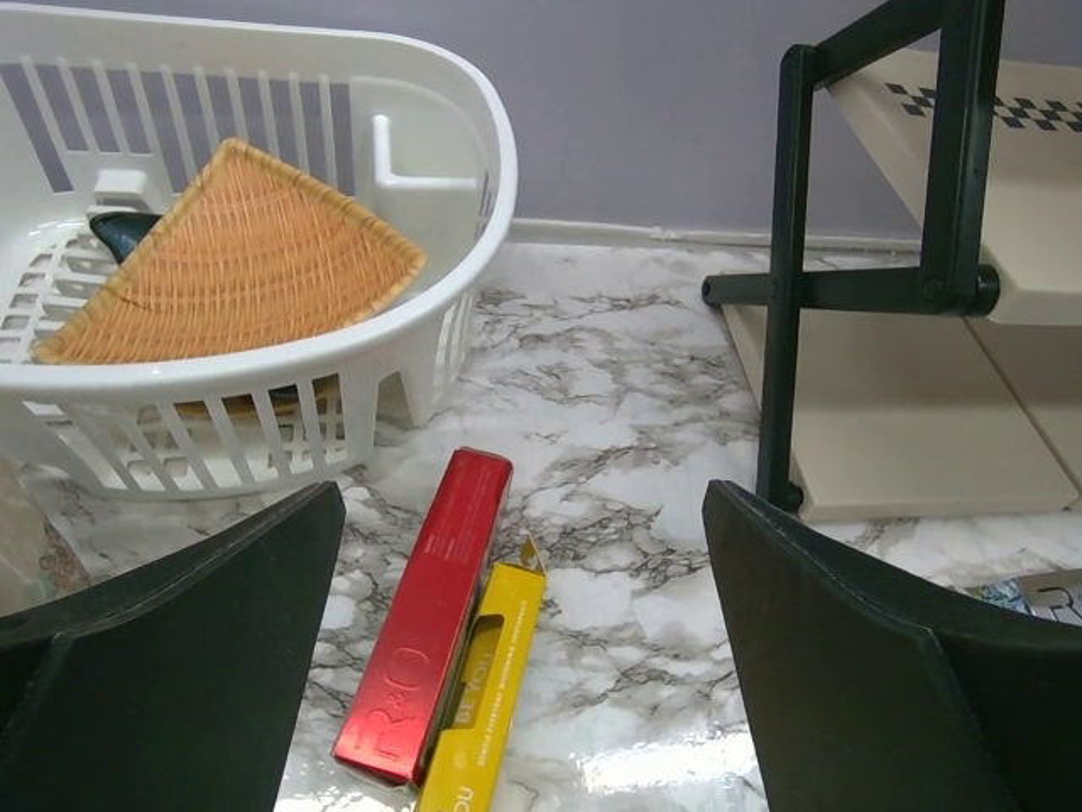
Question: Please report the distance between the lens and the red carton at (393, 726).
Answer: Approx. 12.7 in.

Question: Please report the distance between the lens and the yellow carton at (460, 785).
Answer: Approx. 12.6 in.

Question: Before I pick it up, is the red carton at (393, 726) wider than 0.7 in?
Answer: Yep.

